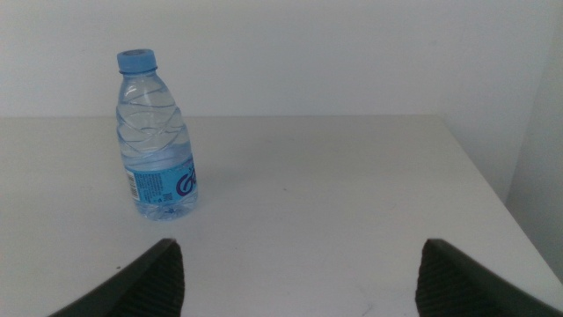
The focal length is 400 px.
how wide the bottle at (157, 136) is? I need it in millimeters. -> 62 mm
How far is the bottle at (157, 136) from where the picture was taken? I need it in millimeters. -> 364 mm
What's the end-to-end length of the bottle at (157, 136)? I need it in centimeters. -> 16 cm
